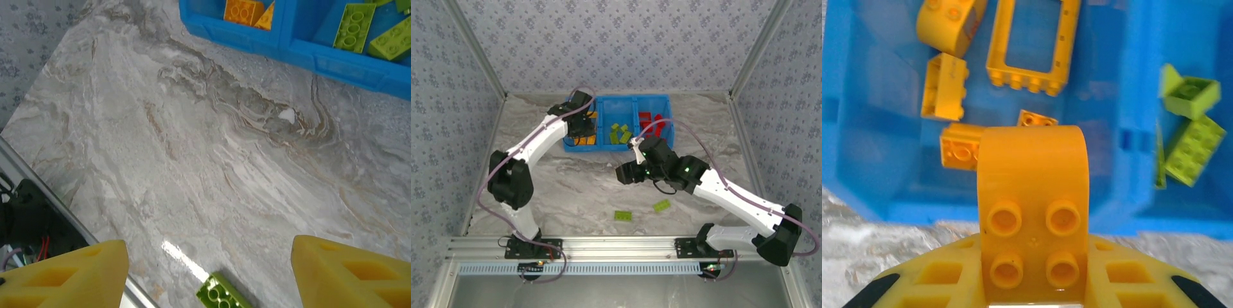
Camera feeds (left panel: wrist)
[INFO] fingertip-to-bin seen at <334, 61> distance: 9.7 inches
